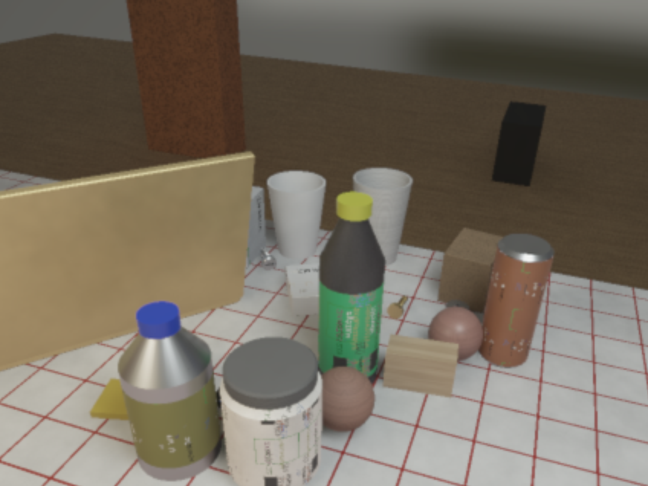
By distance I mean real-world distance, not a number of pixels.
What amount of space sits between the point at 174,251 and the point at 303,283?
15.9 centimetres

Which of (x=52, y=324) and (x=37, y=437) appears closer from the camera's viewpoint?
(x=37, y=437)

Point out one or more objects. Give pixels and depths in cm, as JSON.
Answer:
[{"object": "bottle", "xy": [170, 396], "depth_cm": 42.4}, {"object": "ball", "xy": [457, 330], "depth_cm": 56.9}, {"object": "laptop", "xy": [55, 265], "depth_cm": 53.3}, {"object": "block", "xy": [421, 366], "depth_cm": 54.2}]

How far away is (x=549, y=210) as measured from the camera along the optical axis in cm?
257.5

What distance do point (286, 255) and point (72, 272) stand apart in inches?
11.92

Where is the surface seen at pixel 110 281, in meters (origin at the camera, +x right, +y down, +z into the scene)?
(-0.205, 0.038, 0.577)

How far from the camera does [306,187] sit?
0.802 m

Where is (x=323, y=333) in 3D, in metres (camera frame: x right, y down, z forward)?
(-0.001, 0.085, 0.540)

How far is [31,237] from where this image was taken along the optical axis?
0.503m

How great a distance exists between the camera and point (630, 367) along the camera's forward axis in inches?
23.34

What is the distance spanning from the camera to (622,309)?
2.265 feet

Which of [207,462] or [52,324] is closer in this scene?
[207,462]

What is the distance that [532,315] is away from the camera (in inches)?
21.99

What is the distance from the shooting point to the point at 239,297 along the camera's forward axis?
0.689 m

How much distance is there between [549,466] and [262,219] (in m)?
0.472

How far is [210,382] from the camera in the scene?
450 mm

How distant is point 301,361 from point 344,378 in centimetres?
7.2
